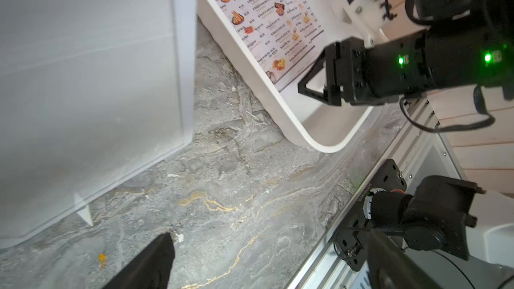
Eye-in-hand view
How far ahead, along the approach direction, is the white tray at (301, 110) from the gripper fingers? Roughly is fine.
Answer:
Still 25 centimeters.
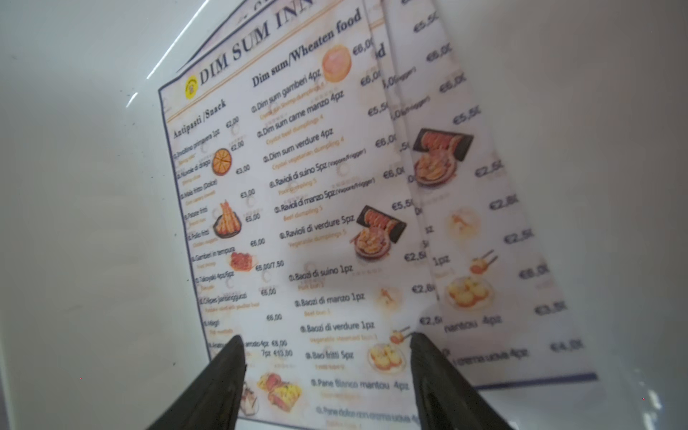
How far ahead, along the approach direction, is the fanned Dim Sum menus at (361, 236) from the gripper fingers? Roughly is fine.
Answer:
Still 3 centimeters.
